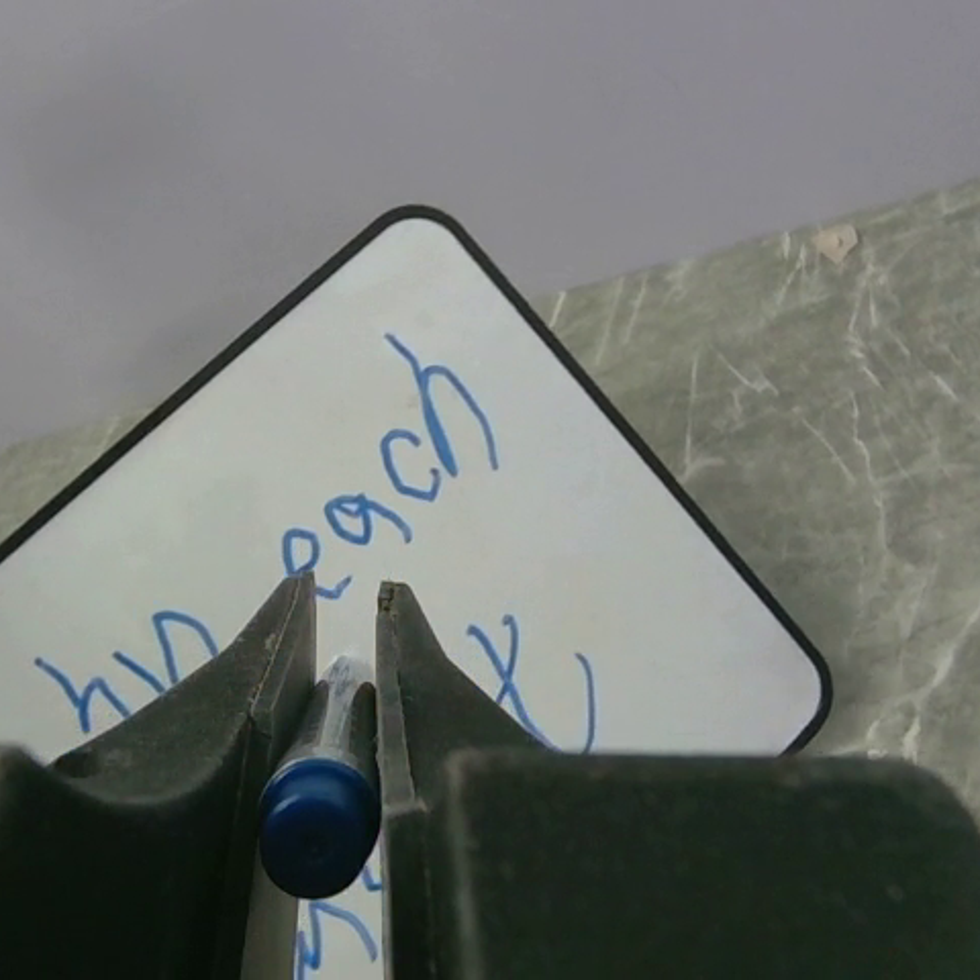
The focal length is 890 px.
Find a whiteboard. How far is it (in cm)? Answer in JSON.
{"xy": [393, 444], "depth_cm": 36.6}
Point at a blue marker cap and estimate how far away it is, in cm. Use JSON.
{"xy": [319, 795], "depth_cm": 8.4}
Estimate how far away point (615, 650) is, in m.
0.39
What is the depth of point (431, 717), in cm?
8.8
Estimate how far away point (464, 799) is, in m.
0.03
